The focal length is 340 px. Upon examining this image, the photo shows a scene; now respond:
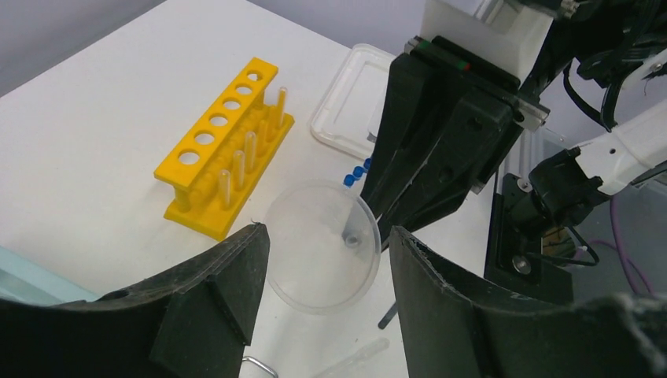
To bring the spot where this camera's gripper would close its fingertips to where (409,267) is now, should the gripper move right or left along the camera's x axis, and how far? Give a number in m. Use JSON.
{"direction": "right", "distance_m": 0.026}

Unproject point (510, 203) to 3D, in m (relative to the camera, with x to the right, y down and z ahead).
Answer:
(0.277, 0.017, 0.545)

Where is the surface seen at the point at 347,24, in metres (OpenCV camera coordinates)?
(0.020, -0.361, 0.729)

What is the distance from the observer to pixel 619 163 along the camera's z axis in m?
0.401

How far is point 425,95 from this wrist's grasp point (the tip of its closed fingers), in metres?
0.088

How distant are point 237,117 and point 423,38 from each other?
0.282 meters

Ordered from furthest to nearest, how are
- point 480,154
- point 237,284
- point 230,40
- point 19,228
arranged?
point 230,40 → point 19,228 → point 480,154 → point 237,284

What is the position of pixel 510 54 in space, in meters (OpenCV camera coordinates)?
(0.080, -0.064, 0.157)

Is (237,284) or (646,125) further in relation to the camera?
(646,125)

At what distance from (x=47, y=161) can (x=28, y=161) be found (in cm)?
1.9

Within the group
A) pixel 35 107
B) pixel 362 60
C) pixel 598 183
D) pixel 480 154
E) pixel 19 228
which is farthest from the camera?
pixel 362 60

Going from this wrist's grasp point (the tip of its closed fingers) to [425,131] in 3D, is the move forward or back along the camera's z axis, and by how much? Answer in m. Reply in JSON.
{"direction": "forward", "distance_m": 0.047}

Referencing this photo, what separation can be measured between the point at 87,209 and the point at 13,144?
0.133 metres

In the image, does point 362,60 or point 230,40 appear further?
point 362,60

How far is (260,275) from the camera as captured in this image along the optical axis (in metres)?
0.136

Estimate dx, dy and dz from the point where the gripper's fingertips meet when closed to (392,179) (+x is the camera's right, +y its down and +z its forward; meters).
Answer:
(0.038, -0.025, 0.057)

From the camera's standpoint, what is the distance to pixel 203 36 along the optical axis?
615 mm

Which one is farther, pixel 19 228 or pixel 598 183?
pixel 598 183

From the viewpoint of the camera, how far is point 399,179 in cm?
20.8

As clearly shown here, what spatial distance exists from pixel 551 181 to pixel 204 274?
48.7 centimetres

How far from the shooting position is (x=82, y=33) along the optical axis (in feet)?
1.809

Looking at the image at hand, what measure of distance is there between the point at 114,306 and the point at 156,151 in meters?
0.464

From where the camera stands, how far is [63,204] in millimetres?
394

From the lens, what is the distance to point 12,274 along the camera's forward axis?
22.3 centimetres

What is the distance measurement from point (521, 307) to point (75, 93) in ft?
1.989

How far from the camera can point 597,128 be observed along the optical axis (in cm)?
70.3

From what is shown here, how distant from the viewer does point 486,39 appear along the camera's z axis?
16.0 centimetres
